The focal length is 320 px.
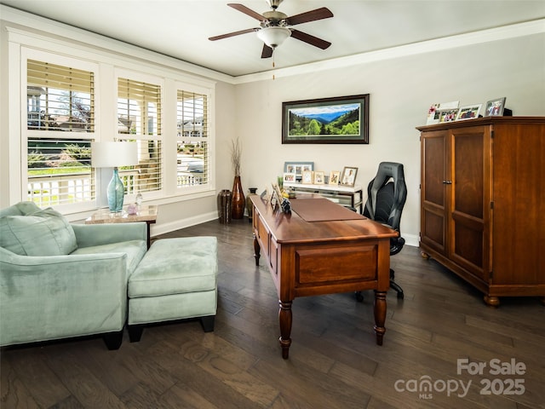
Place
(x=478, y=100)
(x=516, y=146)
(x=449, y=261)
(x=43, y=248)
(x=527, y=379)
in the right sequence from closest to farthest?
(x=527, y=379)
(x=43, y=248)
(x=516, y=146)
(x=449, y=261)
(x=478, y=100)

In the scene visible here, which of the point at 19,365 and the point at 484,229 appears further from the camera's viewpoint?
the point at 484,229

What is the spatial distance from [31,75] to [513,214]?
4.85 meters

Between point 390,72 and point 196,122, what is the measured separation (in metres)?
3.18

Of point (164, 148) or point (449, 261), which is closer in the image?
point (449, 261)

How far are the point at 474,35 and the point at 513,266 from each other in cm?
279

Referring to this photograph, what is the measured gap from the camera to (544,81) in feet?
11.4

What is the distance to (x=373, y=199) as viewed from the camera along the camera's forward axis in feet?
10.3

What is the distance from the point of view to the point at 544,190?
2592mm

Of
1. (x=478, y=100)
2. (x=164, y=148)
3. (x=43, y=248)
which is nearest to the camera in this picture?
(x=43, y=248)

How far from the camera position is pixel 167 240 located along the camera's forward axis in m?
2.82

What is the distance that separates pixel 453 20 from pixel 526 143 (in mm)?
1758

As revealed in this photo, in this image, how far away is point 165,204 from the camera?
5.03 metres

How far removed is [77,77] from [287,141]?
3.16m

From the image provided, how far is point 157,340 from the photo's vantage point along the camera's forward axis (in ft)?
7.05

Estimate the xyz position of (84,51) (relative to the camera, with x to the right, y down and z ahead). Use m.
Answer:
(-2.25, -1.83, 3.79)

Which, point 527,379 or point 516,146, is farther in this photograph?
point 516,146

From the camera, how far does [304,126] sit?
532 cm

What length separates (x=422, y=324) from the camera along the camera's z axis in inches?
92.4

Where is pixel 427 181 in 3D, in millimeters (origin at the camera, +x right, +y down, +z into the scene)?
(1769, -268, 3619)

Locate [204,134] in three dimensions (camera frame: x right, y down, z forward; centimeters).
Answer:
(-121, -126, 565)

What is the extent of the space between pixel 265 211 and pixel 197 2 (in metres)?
2.17

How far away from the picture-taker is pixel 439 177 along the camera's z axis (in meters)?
3.35
